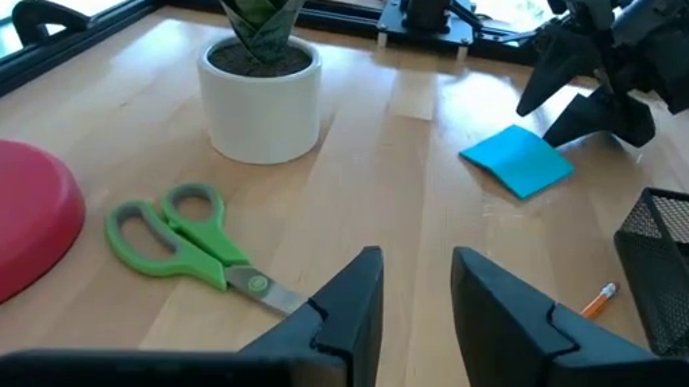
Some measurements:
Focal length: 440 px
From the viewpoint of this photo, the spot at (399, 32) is 55.9 cm away.
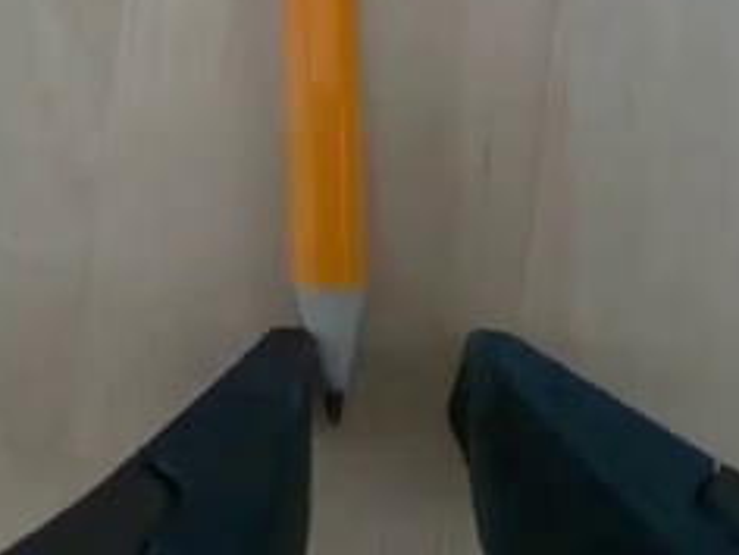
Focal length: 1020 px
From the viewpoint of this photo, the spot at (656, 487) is 7.3 cm away.
